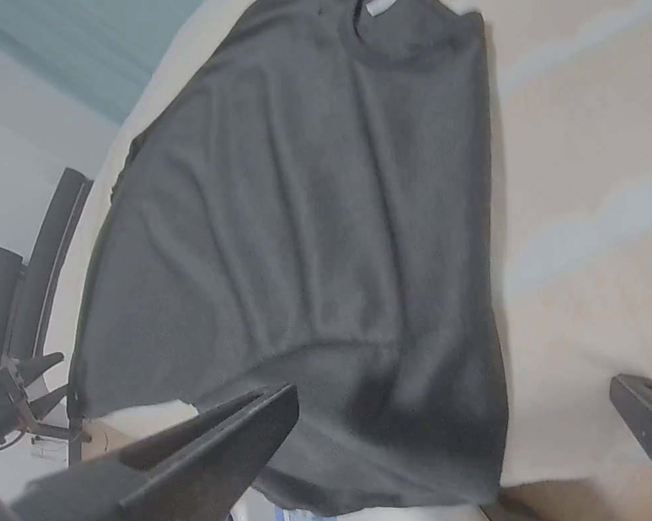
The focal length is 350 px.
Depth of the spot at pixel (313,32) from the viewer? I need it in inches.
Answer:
The camera is 9.8 inches from the spot at pixel (313,32).
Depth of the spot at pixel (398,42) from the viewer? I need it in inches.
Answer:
The camera is 6.9 inches from the spot at pixel (398,42).
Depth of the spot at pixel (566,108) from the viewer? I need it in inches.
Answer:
The camera is 3.7 inches from the spot at pixel (566,108).
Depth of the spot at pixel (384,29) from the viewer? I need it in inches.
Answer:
The camera is 7.5 inches from the spot at pixel (384,29).
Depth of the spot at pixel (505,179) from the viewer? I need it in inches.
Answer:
The camera is 4.2 inches from the spot at pixel (505,179).
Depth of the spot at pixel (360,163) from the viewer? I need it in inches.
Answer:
The camera is 6.3 inches from the spot at pixel (360,163).
